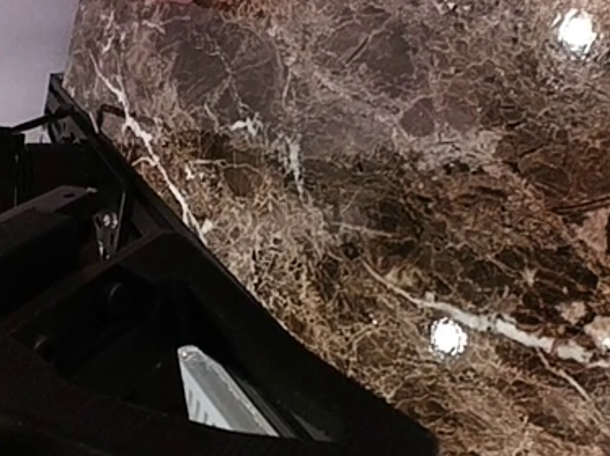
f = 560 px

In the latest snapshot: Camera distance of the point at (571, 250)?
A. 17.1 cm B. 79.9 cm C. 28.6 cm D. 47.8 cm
A
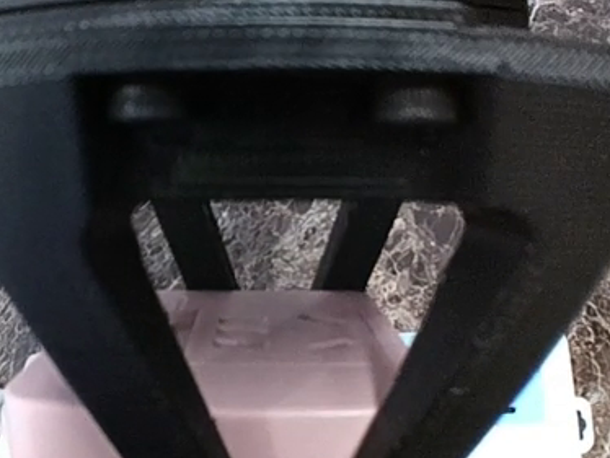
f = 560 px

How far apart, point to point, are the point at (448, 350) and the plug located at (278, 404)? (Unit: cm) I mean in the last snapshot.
2.3 cm
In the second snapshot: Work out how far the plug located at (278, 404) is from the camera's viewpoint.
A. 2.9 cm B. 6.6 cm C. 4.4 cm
B
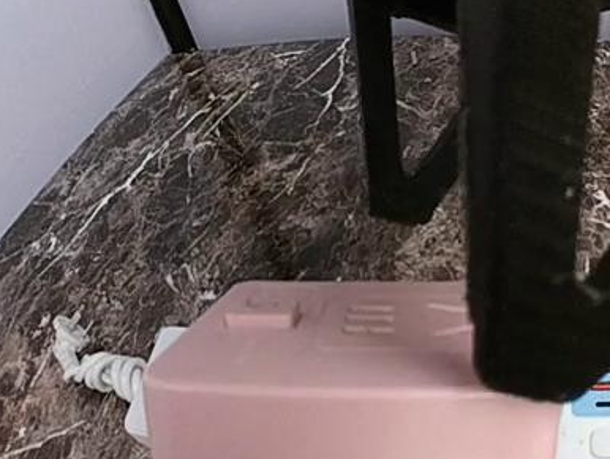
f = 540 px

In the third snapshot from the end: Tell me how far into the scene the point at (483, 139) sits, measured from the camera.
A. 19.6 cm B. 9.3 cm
A
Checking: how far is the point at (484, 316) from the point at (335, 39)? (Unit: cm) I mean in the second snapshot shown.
2.7 cm
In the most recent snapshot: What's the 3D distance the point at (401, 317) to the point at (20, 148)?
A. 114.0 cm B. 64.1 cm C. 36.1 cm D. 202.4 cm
B
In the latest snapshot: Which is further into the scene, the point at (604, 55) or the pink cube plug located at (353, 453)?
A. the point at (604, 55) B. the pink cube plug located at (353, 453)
A
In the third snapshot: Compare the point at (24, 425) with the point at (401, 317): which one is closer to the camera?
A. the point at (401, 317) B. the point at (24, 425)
A
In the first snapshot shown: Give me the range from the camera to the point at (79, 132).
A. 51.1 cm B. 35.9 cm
A
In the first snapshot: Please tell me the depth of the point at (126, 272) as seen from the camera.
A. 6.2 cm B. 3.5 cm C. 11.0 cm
C
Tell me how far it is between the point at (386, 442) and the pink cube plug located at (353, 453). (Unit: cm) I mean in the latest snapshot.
0.5 cm
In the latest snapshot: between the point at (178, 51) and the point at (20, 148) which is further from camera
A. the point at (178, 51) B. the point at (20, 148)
A
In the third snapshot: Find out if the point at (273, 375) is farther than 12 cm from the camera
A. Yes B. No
B
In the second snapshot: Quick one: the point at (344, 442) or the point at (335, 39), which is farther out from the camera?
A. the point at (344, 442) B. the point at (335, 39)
A
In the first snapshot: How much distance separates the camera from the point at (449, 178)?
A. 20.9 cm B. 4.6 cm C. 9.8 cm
A
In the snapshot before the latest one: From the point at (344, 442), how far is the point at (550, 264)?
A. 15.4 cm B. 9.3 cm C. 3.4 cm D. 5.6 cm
C
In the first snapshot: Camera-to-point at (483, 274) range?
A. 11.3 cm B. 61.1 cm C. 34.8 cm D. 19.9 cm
D
